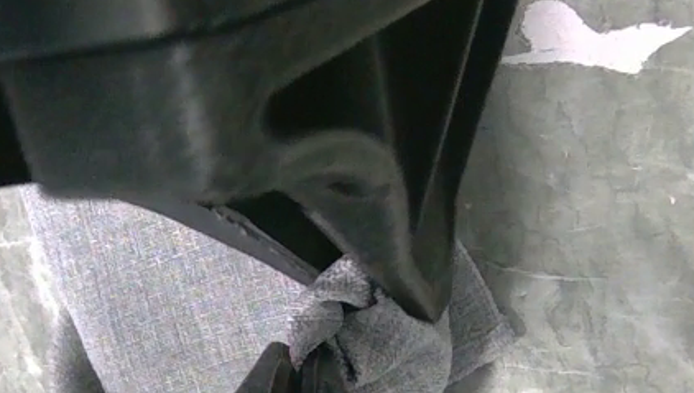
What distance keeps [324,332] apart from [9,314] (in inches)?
6.54

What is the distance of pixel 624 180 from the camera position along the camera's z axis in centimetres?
16.0

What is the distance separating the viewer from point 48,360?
0.250 meters

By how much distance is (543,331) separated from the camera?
0.170m

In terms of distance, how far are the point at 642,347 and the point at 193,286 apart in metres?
0.119

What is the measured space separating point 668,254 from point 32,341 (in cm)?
21.4

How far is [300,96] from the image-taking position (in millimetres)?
78

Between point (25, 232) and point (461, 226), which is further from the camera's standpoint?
point (25, 232)

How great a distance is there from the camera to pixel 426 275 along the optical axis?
13.7cm

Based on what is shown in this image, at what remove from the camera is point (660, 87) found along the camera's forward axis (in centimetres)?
15.6

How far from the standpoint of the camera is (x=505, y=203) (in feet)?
0.565

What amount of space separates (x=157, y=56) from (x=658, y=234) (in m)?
0.136

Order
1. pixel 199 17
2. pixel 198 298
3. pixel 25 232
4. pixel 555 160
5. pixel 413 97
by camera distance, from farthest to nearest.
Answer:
pixel 25 232
pixel 198 298
pixel 555 160
pixel 413 97
pixel 199 17

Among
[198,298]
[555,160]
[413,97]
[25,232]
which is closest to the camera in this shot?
[413,97]

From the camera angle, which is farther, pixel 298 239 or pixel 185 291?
pixel 185 291

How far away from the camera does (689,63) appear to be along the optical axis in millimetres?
153

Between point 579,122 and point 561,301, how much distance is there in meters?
0.042

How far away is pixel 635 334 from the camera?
16.1cm

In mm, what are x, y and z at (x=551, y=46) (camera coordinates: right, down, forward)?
(46, -33, 165)

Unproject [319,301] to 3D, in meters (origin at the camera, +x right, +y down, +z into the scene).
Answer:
(-0.006, 0.022, 0.147)

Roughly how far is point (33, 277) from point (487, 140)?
170 millimetres

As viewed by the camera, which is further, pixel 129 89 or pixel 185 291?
pixel 185 291

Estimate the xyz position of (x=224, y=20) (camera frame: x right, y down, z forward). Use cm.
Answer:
(-0.9, -1.3, 5.3)
